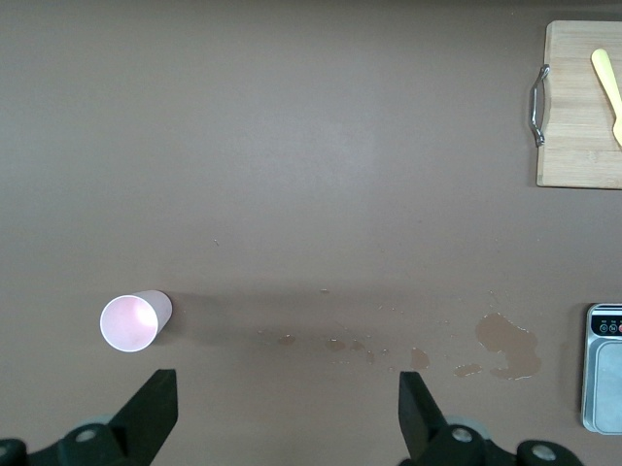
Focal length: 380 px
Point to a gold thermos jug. Can't see any gold thermos jug
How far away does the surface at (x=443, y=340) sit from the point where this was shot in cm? 58.8 cm
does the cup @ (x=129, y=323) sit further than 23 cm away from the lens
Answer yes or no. Yes
